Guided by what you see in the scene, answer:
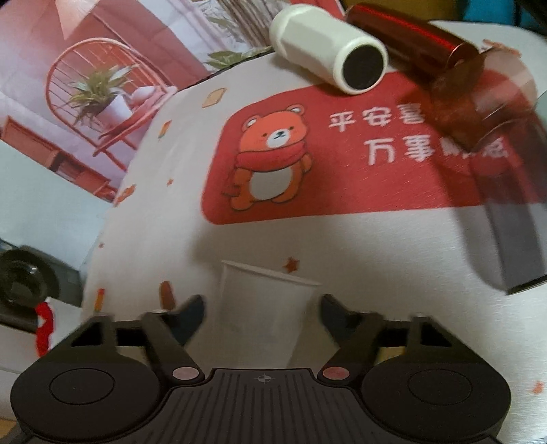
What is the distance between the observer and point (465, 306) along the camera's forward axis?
124 mm

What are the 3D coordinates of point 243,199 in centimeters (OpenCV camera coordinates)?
(-2.2, -3.8, 24.8)

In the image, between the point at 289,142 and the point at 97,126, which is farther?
the point at 97,126

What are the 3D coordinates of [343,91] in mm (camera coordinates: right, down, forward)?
(80, -150, 220)

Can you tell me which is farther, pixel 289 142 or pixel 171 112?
pixel 171 112

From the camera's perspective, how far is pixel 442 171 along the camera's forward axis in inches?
6.34

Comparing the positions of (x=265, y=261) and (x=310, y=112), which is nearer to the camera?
(x=265, y=261)

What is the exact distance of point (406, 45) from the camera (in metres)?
0.177

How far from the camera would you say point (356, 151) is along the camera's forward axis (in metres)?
0.206

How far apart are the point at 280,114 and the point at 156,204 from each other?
19.9cm

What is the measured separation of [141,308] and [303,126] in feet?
0.890

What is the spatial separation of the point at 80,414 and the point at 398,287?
176mm

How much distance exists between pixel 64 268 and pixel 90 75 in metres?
1.468

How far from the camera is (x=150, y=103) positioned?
0.632 meters

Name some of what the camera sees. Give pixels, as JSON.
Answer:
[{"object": "dark translucent cup", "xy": [512, 239]}, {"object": "white paper cup", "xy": [263, 314]}, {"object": "red tumbler", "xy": [409, 37]}]

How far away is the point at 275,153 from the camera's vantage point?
0.824 ft

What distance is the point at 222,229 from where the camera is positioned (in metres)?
0.247

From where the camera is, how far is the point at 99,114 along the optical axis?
0.626 m
